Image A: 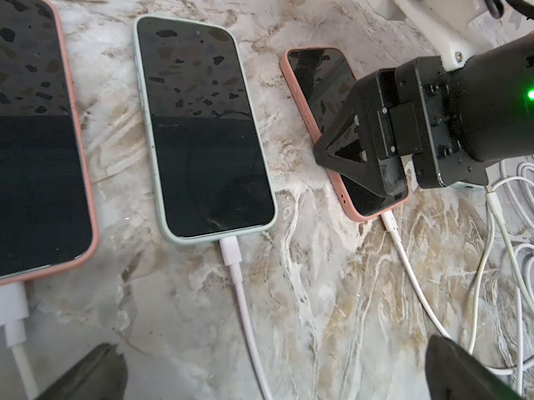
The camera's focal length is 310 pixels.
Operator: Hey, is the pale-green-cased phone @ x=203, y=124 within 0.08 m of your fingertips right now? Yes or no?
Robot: No.
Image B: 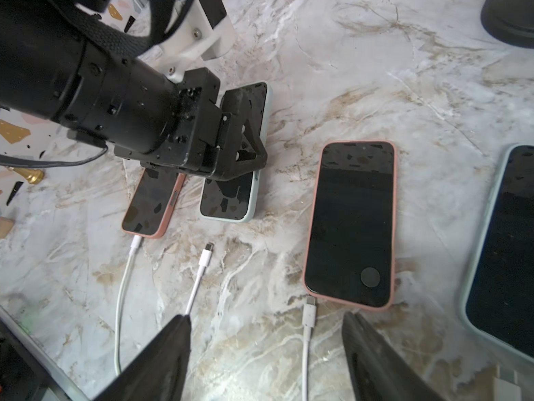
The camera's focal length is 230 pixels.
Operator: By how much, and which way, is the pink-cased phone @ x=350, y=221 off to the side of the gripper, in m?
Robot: Right: 0.073 m.
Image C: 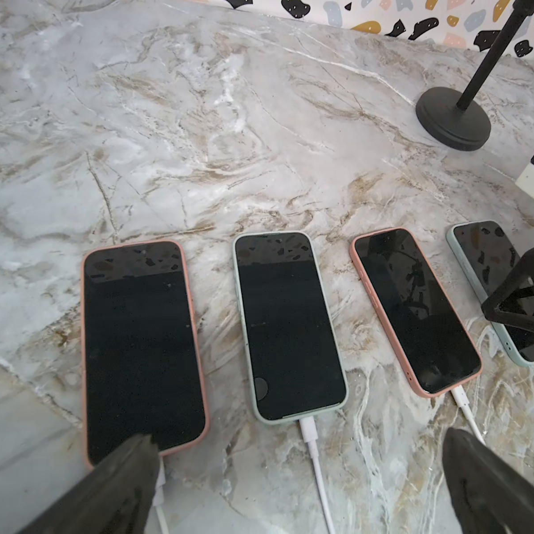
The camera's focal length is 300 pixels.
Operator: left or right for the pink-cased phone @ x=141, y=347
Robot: Left.
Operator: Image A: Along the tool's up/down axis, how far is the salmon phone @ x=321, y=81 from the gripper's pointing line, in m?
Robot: Up: 0.036 m.
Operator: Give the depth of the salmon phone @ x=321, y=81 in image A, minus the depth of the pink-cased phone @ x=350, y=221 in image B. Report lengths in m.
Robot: 0.057 m.
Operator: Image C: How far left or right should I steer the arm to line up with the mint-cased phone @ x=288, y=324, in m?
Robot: Left: 0.009 m.
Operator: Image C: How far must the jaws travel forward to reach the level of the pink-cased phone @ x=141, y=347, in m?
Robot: 0.104 m.
